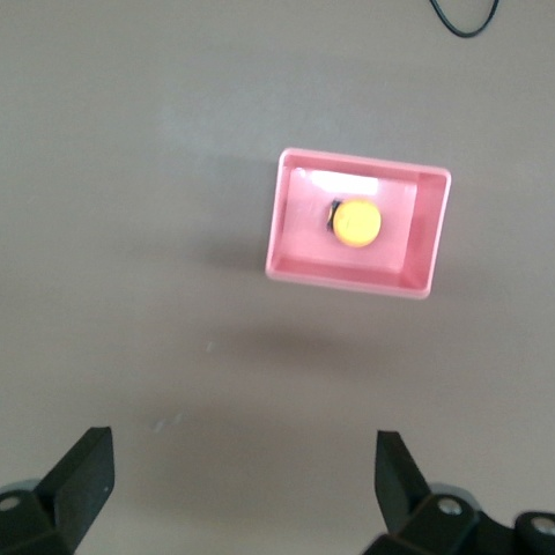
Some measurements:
[request] Do you think the yellow button is narrow enough for the gripper fingers if they open to 0.08 m? Yes or no?
[reply] yes
[request] camera frame: the location of the pink box at pixel (x=394, y=265) relative to the yellow button at pixel (x=356, y=219), as left/right, up/down, forward/back distances? [meters]
[reply] 0.056 m right / 0.034 m down / 0.095 m forward
